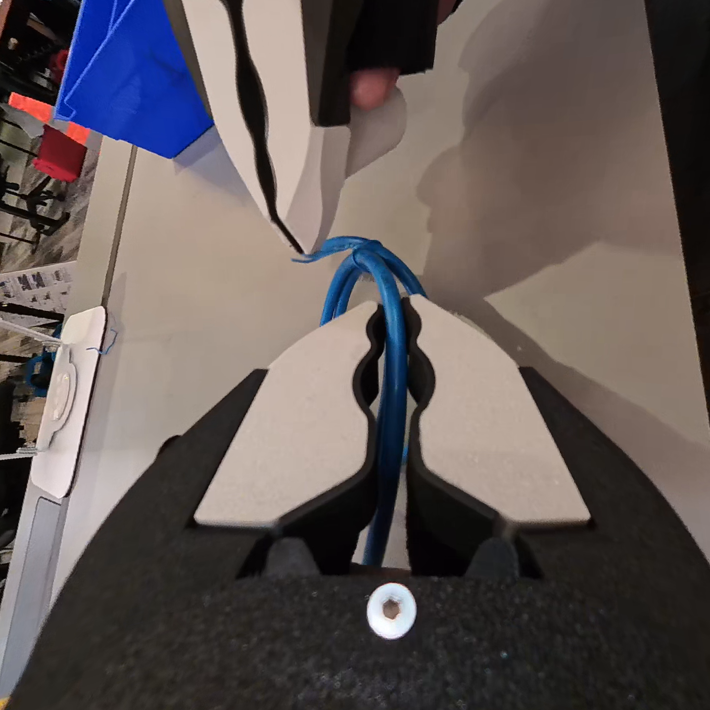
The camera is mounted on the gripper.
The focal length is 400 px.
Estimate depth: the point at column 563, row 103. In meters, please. About 0.162 m from the camera.
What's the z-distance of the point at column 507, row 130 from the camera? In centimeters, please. Maybe 17.9 cm.
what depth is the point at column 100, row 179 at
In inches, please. It's roughly 26.2 in from the lens.
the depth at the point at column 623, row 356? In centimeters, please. About 13.4 cm from the camera.
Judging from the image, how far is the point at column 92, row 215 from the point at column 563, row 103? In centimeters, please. Somewhere around 70.9 cm.
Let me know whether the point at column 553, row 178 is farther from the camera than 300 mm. no
